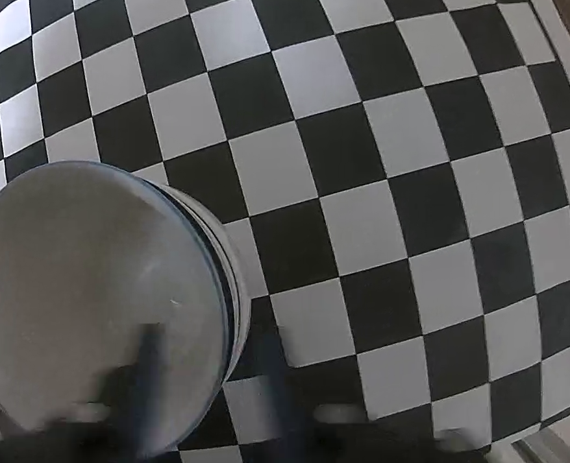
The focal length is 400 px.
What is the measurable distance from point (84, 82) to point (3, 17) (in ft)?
0.422

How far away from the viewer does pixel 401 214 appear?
0.735 feet

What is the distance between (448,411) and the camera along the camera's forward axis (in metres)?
0.221

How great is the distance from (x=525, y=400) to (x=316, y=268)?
178mm

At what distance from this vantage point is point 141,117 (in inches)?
9.13

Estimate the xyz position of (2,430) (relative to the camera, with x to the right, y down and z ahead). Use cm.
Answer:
(-22.5, 16.9, 23.5)

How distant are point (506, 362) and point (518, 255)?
0.221ft

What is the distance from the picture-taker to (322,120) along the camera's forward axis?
22.7 centimetres

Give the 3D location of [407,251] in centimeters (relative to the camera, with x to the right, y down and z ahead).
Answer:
(7.2, 1.2, 22.4)

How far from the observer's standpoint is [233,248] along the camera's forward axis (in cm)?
22.4

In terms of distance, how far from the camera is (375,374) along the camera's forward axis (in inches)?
8.82

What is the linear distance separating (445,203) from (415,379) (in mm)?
105

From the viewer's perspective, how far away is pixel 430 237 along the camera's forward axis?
0.223 m

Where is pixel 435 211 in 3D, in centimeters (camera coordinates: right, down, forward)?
(9.0, -1.2, 22.3)

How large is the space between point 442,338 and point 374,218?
8.4 cm

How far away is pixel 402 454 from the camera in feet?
0.228

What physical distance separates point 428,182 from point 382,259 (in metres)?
0.053

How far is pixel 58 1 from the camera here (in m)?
0.237
